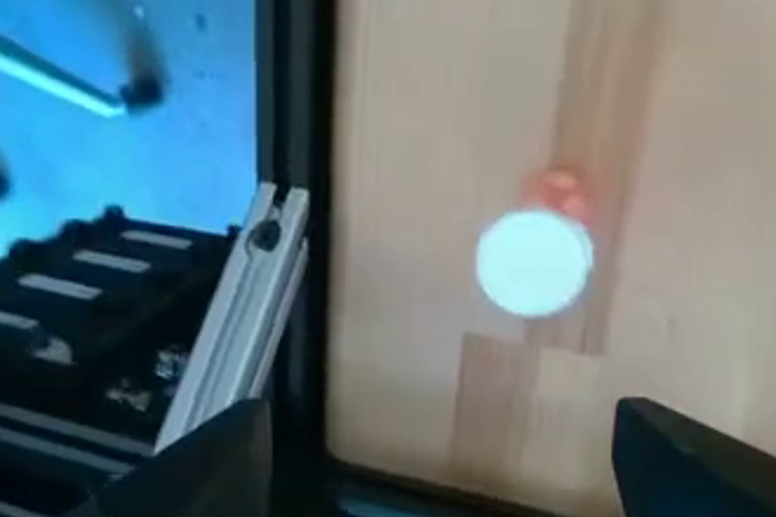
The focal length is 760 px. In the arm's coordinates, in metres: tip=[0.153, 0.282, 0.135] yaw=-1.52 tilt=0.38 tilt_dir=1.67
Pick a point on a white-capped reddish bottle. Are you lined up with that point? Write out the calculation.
White-capped reddish bottle: pixel (534, 257)
Where the gripper would land: (555, 257)
Offset right in the image ≈ -0.004 m
Offset up in the image ≈ 0.000 m
Image right, in the arm's axes = (cos(yaw), sin(yaw)) = (cos(-1.52), sin(-1.52)) = (0.051, -0.999)
Image up, in the arm's axes = (-sin(yaw), cos(yaw)) = (0.999, 0.051)
Move = offset right * image right + offset up * image up = -0.004 * (0.051, -0.999) + 0.000 * (0.999, 0.051) = (0.000, 0.004) m
New position = tip + move = (0.153, 0.282) + (0.000, 0.004) = (0.153, 0.286) m
Distance to move = sqrt(0.000^2 + 0.004^2) = 0.004 m
Lined up (within 0.02 m)? 0.004 < 0.02, so yes
